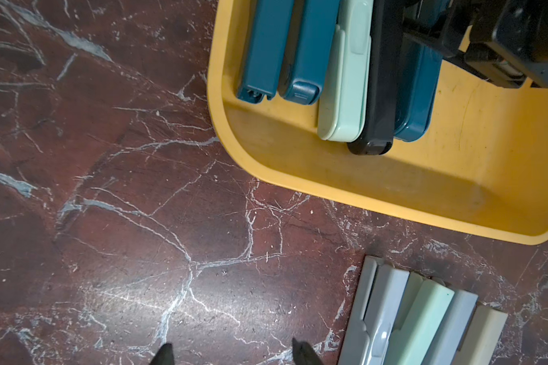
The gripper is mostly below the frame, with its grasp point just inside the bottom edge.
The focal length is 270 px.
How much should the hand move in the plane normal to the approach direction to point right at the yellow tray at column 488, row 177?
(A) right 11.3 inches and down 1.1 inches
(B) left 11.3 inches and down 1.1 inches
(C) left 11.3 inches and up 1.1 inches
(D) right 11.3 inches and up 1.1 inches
(A) right 11.3 inches and down 1.1 inches
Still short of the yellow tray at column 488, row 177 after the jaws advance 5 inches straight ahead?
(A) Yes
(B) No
(A) Yes
